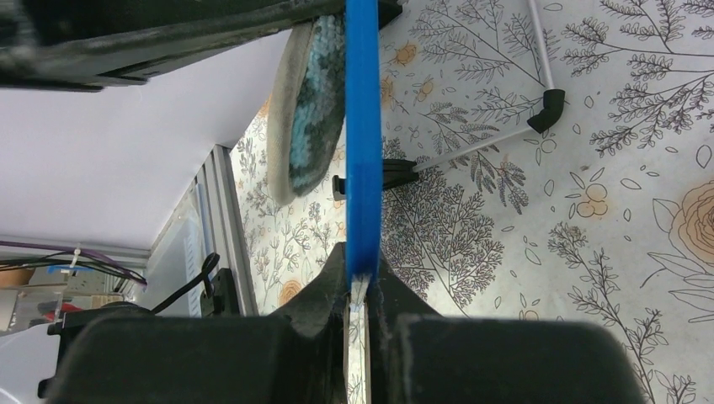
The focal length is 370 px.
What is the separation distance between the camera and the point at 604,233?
17.5cm

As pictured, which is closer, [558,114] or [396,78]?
[558,114]

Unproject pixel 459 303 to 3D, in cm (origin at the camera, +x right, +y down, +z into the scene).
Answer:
(6.0, 5.9, 22.1)

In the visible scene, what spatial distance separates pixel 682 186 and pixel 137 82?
8.96 inches

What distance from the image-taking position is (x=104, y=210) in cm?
58.0

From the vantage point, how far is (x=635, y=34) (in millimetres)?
184

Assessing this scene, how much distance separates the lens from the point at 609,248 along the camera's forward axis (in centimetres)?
17.2

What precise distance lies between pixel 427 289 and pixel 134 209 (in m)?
0.554

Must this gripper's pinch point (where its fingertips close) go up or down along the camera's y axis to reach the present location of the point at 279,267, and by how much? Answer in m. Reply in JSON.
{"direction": "down", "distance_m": 0.043}

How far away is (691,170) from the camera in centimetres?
15.7

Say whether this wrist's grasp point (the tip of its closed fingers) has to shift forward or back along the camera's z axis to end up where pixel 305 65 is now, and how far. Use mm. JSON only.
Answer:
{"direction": "back", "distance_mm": 49}

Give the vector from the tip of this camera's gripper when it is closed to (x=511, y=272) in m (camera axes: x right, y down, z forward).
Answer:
(0.085, 0.019, 0.054)

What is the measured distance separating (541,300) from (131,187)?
1.941ft

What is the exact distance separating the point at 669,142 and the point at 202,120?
20.22 inches

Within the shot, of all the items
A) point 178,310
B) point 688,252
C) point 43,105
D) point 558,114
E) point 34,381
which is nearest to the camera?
point 688,252

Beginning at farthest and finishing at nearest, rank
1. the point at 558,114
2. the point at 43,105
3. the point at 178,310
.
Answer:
1. the point at 178,310
2. the point at 43,105
3. the point at 558,114

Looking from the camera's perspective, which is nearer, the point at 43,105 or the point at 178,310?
the point at 43,105

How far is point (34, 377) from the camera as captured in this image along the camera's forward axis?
0.262 m

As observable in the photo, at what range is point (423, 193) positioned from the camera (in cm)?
25.7

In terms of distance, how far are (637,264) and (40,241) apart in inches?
30.17

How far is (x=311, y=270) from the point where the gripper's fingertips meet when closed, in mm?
189

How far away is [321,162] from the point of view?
11.1cm

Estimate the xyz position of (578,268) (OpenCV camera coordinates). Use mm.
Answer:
(109, 31, 180)

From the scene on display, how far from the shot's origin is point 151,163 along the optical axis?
54.3 centimetres

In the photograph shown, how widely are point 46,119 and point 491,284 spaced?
1.767 ft

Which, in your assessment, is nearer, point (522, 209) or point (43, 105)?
point (522, 209)

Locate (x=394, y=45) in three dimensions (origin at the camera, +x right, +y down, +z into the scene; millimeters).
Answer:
(29, -138, 311)
